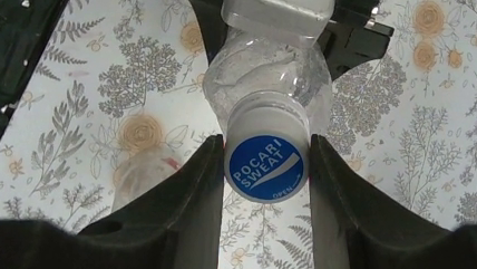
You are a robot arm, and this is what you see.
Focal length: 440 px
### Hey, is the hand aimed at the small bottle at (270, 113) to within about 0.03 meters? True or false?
True

